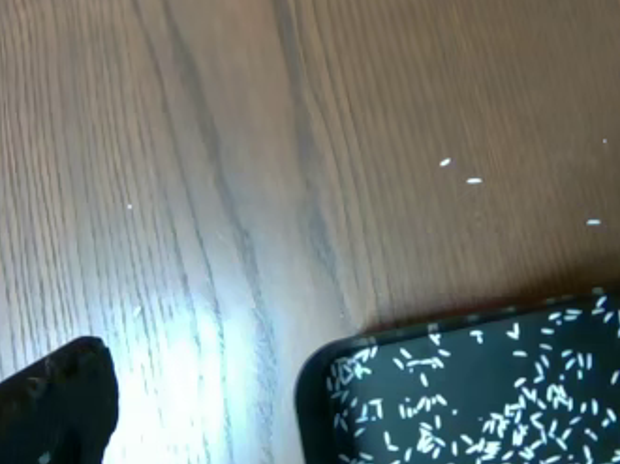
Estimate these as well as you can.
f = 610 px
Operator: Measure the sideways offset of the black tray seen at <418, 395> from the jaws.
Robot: Right: 2.5 centimeters
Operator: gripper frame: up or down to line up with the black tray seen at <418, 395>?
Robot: Down
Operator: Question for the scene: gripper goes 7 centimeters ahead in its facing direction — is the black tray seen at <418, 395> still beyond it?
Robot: Yes
